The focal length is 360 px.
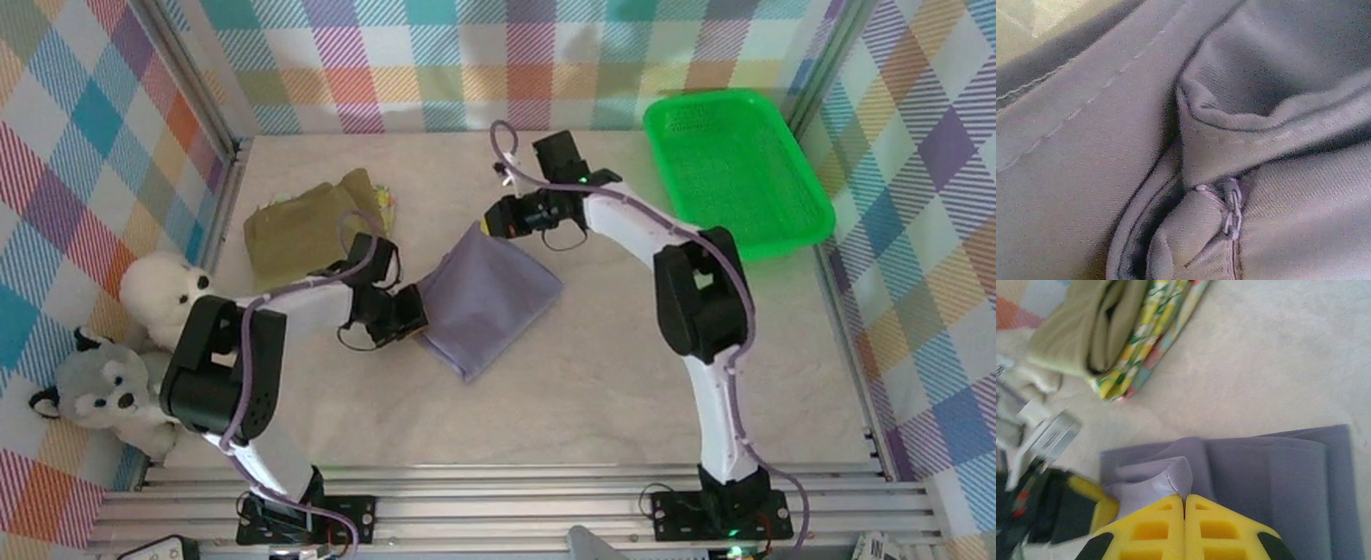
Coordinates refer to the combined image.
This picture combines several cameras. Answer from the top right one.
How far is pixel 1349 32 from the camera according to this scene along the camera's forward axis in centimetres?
10.0

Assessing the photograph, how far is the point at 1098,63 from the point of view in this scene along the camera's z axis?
0.219 feet

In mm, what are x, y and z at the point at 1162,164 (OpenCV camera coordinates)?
(-5, 6, 78)

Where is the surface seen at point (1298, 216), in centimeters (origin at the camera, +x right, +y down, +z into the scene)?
(2.7, 1.8, 8.7)

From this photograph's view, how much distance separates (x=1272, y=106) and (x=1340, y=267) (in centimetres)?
4.9

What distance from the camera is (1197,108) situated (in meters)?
0.076

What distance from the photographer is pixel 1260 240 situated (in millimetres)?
86

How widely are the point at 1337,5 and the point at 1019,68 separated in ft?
0.260

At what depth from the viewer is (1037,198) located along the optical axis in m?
0.063

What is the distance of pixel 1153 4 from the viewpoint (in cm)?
7.4

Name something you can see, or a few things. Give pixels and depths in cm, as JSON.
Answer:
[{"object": "zipper", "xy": [1230, 211], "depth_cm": 8.1}]

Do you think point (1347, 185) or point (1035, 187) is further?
point (1347, 185)

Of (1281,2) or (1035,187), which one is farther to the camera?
(1281,2)

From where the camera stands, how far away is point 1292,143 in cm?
8.1

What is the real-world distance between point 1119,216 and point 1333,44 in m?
0.070

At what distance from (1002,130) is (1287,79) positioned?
0.213ft

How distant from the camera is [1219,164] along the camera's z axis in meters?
0.078
